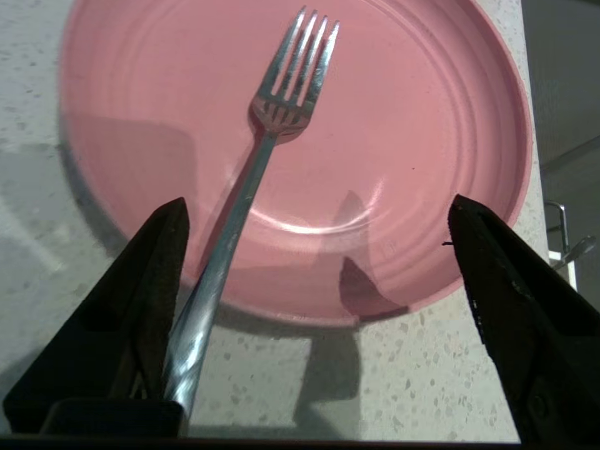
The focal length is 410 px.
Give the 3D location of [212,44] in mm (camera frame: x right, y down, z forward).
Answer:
(-37, -76, 169)

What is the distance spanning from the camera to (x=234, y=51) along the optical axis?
171 millimetres

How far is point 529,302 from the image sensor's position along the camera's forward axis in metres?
0.08

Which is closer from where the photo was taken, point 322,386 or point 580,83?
point 322,386

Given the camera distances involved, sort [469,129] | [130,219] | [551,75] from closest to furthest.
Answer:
[130,219], [469,129], [551,75]

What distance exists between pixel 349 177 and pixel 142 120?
0.282 ft

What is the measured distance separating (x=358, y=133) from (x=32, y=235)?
5.40 inches

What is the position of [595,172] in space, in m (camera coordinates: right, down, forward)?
(0.403, -0.072, 0.572)

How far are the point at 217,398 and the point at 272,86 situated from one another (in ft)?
0.41

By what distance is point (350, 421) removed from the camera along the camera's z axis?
0.525ft

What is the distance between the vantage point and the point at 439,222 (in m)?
0.18

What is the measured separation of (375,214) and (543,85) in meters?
0.48

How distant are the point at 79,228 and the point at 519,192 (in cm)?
17.6

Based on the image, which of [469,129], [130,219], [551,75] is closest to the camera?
[130,219]

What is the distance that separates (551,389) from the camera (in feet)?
0.25

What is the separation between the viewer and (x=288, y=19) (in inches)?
7.30

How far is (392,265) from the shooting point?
0.539 ft

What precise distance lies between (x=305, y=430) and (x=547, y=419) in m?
0.10

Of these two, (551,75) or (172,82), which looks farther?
(551,75)

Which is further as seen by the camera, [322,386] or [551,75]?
[551,75]

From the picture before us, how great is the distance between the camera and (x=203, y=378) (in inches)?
5.91

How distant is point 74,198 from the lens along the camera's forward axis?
15.4cm

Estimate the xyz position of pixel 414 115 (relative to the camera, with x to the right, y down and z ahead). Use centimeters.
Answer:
(5.2, -5.0, 18.8)
